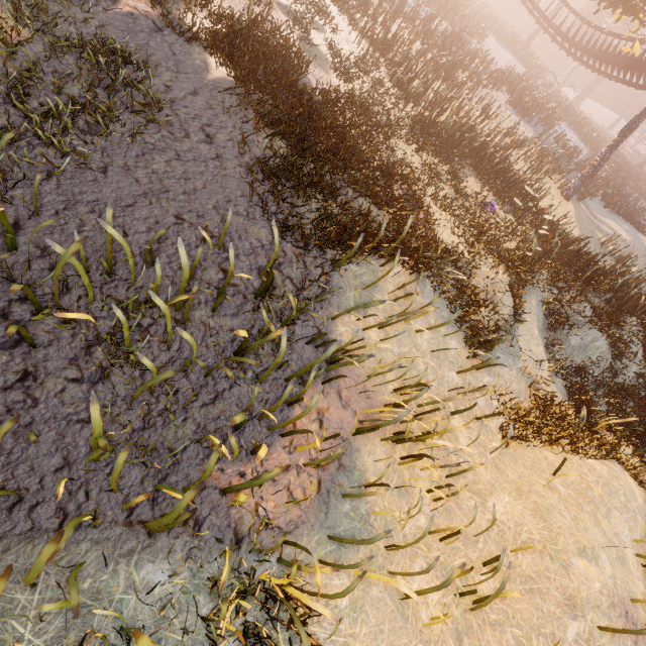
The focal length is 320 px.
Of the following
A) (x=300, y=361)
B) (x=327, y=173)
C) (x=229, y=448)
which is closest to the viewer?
(x=229, y=448)

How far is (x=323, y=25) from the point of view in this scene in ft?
42.5

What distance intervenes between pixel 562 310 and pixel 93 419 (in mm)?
13717

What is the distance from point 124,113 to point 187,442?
5.83 metres

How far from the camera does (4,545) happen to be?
8.73 feet

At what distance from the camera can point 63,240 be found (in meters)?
4.12

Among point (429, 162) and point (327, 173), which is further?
point (429, 162)

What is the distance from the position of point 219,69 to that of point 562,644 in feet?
42.8

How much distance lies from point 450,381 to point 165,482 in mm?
6732

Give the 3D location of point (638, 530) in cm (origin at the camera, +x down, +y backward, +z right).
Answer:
(468, -729, 712)

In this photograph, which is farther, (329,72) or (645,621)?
(329,72)

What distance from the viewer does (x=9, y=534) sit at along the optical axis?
2703 mm

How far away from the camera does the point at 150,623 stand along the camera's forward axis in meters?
2.87

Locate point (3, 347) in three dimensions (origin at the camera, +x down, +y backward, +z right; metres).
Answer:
(0.25, -3.29, -3.26)

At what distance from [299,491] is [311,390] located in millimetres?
1424

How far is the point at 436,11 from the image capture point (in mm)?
26672

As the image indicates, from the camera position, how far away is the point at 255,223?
600 cm

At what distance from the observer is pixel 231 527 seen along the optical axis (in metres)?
3.52

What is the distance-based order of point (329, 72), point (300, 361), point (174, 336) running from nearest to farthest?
point (174, 336), point (300, 361), point (329, 72)

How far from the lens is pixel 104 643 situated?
2.49 metres

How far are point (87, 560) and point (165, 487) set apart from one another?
871 millimetres

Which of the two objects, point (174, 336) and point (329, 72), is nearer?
point (174, 336)

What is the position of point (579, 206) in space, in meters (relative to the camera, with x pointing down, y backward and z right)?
(-8.10, -22.44, 17.84)
